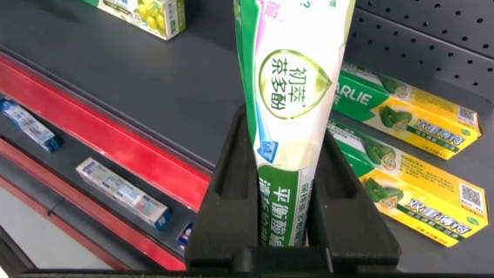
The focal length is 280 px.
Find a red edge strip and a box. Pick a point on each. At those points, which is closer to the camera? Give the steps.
Red edge strip: at (154, 164), depth ~ 27.0 cm
Box: at (418, 195), depth ~ 22.0 cm
Comparison: 22.0 < 27.0
Closer: box
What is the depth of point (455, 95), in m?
0.381
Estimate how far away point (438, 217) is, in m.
0.225
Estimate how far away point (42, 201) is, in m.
1.049
